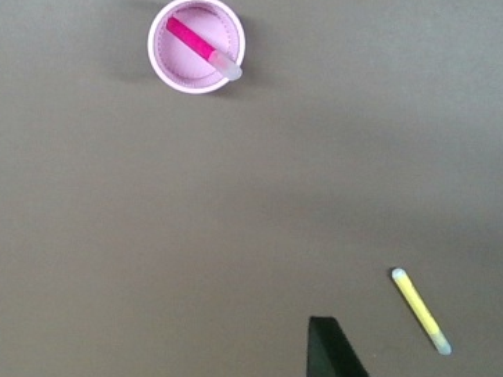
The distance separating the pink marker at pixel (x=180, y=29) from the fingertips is 0.43m.
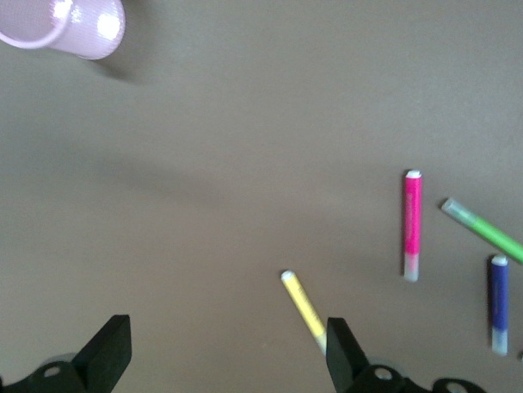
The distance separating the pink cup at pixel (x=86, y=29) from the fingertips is 0.29m.
